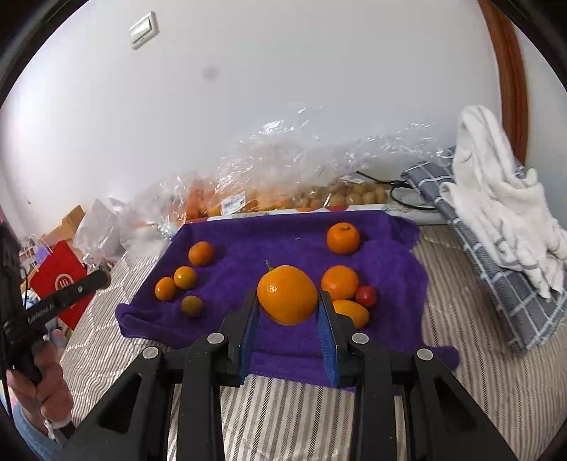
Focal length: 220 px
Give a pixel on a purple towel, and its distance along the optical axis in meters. (294, 241), 0.312m
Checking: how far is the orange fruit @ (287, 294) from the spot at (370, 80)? 0.409m
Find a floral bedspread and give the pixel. I can't find the floral bedspread in this picture.
